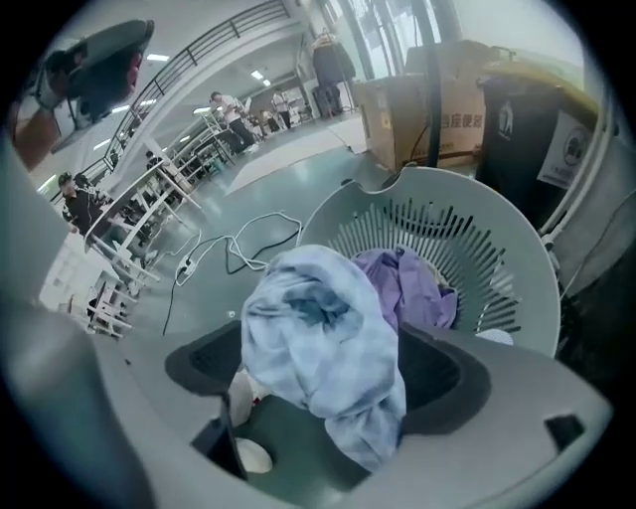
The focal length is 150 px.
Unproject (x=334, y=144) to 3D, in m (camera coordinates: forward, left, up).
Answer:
(1.198, -0.157, 0.984)

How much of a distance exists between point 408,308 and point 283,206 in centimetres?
76.3

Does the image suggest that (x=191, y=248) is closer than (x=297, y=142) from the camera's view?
Yes

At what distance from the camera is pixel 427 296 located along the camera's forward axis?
10.33 inches

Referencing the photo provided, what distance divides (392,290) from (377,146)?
2.805ft

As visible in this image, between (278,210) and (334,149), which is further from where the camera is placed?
(334,149)

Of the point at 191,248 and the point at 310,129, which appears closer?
the point at 191,248

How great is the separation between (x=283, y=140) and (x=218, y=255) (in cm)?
232.8

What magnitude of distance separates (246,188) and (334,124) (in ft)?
5.446

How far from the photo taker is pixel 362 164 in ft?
2.717

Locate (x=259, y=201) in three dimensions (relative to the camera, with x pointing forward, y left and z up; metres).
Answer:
(0.958, 0.393, 0.346)

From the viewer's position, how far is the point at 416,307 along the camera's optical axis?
0.254 metres

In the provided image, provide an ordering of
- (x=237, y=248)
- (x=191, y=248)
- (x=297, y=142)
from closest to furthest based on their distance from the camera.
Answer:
(x=237, y=248) → (x=191, y=248) → (x=297, y=142)

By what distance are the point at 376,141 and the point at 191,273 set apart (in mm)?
1361

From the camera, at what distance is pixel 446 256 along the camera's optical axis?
281mm

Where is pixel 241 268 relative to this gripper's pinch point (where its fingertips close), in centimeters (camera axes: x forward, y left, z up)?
(52.2, 33.2, -2.4)

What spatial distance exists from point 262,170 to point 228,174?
1169 millimetres

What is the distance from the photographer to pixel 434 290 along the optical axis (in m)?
0.267

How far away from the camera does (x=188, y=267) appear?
0.779 metres

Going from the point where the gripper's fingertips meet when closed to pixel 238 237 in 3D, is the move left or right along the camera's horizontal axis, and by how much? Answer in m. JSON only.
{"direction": "left", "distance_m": 0.444}

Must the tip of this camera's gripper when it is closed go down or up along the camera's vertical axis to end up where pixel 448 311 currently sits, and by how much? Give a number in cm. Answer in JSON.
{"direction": "down", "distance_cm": 7.8}

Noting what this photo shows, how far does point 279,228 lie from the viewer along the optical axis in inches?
27.79

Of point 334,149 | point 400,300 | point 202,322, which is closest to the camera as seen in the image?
point 400,300

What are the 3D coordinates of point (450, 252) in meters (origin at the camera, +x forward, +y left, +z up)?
(0.267, -0.295, -0.001)

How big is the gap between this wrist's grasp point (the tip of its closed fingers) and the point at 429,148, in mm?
622

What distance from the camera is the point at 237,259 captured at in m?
0.678

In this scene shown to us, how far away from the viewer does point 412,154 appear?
1.847 ft
